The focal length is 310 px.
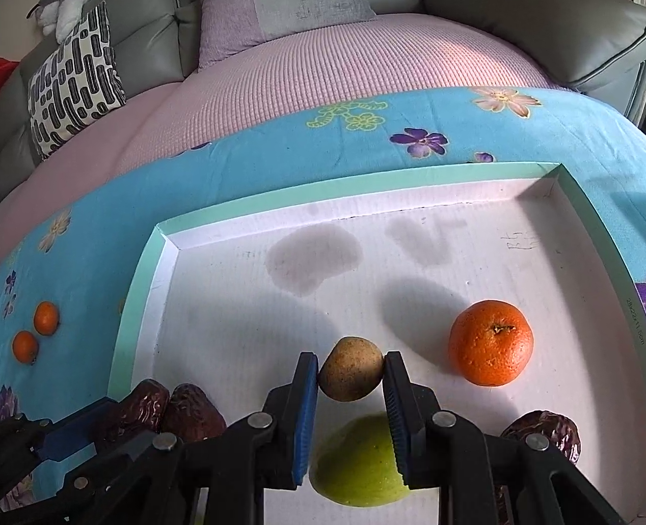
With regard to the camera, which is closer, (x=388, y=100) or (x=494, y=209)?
(x=494, y=209)

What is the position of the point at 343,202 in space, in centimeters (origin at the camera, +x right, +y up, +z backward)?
(1.3, 3.9, -19.8)

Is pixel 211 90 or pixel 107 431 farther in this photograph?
pixel 211 90

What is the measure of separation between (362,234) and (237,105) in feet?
1.031

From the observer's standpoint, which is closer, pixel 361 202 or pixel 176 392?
pixel 176 392

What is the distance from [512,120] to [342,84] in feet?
0.704

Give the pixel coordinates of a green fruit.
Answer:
[361,466]

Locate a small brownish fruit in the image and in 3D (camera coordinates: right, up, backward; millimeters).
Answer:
(351, 375), at (10, -40, -107)

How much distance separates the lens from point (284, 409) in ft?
0.283

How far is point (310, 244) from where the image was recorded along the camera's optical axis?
0.655ft

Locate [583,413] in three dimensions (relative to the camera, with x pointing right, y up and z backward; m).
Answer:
(0.129, -0.074, -0.102)

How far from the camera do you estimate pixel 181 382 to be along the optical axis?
165 mm

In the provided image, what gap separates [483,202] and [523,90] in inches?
9.03

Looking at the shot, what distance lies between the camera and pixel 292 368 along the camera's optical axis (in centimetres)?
15.6

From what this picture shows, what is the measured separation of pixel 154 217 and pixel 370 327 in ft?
0.775

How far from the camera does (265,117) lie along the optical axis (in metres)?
0.363

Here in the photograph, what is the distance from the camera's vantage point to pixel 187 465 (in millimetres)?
64

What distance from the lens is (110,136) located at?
21.39 inches

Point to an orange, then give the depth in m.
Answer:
(491,349), 0.109 m

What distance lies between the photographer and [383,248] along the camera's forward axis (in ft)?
0.609
